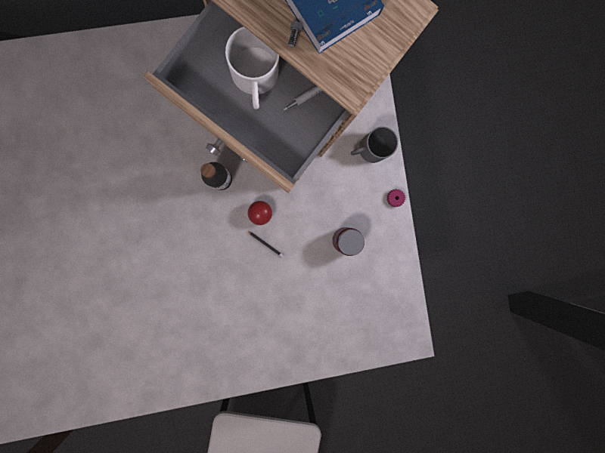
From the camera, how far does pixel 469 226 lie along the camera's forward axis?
210.7 centimetres

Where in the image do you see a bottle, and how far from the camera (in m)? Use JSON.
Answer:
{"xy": [215, 176], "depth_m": 0.900}

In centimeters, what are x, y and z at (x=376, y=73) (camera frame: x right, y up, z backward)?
(11.9, 24.7, -64.0)

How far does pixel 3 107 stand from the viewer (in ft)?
3.410

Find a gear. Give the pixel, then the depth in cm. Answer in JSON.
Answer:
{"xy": [392, 198], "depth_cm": 110.7}

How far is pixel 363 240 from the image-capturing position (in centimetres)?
102.6

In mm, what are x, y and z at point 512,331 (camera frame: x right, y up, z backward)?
(1136, -567, -2145)

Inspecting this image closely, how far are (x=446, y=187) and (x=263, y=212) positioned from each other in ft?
4.495

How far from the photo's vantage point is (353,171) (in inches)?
43.92

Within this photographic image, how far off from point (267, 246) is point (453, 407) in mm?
1657

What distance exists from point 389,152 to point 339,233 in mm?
263

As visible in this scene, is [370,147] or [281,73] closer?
[281,73]

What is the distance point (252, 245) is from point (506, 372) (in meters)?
1.789

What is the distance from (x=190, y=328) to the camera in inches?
43.11

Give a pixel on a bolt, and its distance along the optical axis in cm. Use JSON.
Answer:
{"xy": [294, 33], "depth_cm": 61.5}

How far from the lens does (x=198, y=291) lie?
1.093 m

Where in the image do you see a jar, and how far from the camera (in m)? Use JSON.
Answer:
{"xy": [348, 241], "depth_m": 1.023}

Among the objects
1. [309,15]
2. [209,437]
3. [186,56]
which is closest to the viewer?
[309,15]

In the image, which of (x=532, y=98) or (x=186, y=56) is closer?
(x=186, y=56)

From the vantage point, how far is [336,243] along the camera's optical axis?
1040mm

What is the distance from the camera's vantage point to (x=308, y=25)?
601 millimetres
